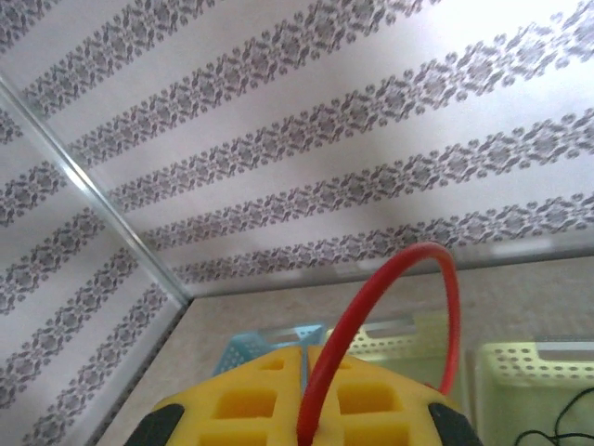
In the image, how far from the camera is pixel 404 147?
59.5 centimetres

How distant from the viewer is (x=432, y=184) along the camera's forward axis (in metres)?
0.619

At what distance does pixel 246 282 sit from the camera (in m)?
0.958

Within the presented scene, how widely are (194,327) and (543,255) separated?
785mm

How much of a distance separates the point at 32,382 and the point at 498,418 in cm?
85.0

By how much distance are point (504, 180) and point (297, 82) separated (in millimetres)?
365

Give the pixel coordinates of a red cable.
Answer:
[453, 316]

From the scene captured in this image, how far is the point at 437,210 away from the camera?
0.646m

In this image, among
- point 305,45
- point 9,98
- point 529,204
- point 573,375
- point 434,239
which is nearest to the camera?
point 573,375

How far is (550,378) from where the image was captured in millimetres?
447

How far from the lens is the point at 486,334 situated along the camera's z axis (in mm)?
551

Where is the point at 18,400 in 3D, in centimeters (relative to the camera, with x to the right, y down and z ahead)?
(-55.3, 34.4, 71.6)

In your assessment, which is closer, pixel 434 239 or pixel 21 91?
pixel 434 239

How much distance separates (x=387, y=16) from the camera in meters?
0.489

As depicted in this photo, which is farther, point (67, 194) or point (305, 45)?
point (67, 194)

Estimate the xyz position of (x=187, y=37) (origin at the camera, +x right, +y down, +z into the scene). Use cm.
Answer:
(-18.1, -31.3, 60.0)

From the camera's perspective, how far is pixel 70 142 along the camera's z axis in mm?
838

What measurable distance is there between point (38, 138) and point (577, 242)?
1099mm
